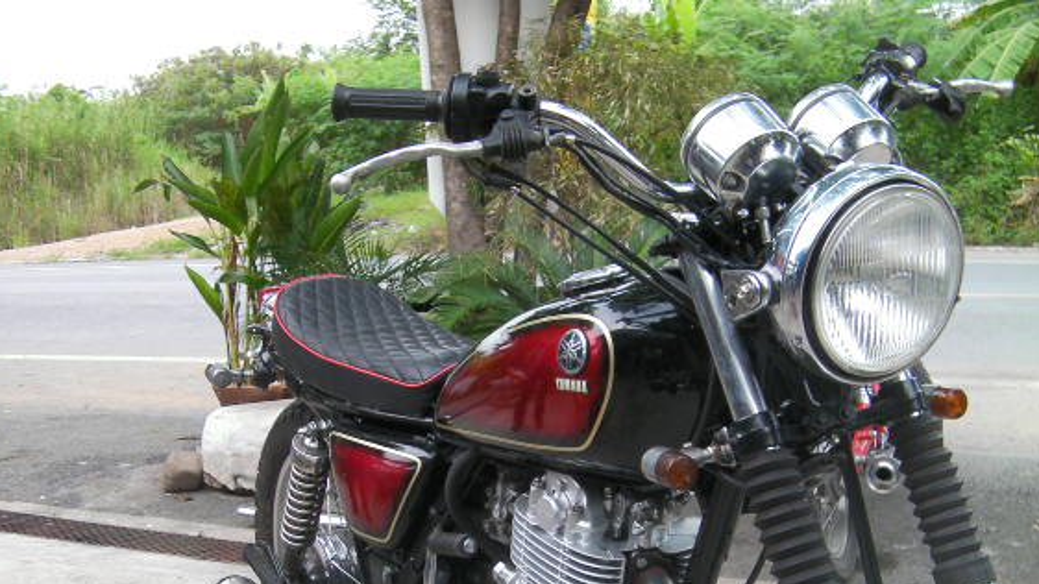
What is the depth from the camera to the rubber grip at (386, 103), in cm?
134.0
